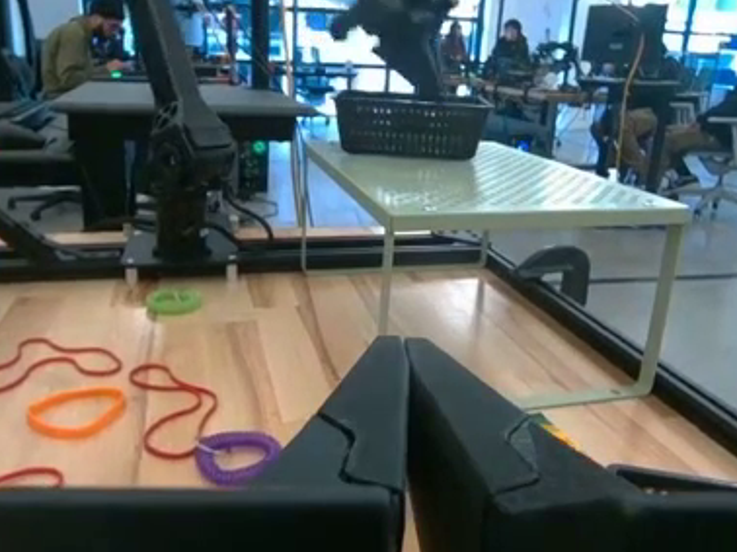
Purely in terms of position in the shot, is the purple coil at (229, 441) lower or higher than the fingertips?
lower
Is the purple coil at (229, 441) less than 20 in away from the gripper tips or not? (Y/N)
Y
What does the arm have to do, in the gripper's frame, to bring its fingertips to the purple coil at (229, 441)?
3.6 in left, then 8.0 in down, then 9.8 in forward
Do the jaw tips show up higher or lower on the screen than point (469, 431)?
higher
